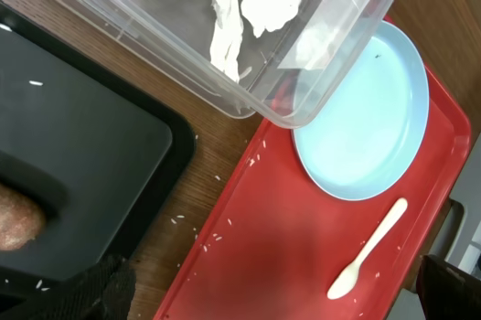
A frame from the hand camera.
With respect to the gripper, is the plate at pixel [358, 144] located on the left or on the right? Right
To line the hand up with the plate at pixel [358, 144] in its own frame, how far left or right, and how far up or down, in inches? 3.6 in right, then 2.1 in down
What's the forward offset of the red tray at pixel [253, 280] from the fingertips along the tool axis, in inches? ~6.0 in
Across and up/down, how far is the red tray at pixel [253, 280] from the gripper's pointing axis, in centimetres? 2.2 cm left, then 16.9 cm down
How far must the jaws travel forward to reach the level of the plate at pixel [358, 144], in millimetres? ~237 mm
